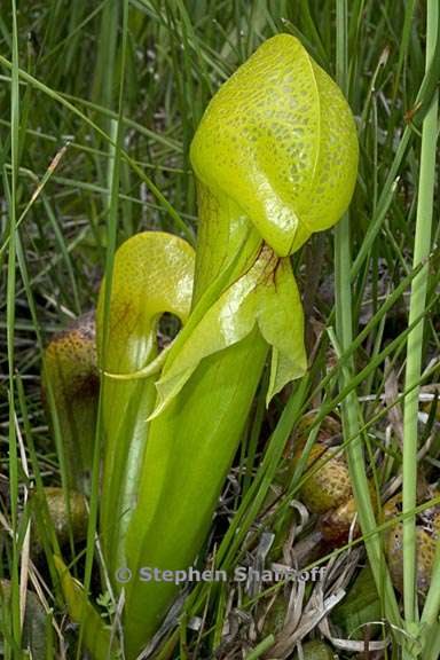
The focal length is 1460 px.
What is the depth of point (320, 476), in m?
0.65
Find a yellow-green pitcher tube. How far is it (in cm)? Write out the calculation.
Pixel: (234, 300)
Opposite edges: (128, 658), (303, 48)
Apparent size = √((303 − 128)² + (658 − 48)²) = 635 px
Physical size ≈ 25.0 cm
Depth = focal length × physical size / apparent size = 1460 × 25.0 / 635 = 57.5 cm
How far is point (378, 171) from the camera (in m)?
0.75
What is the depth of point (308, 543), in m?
0.67
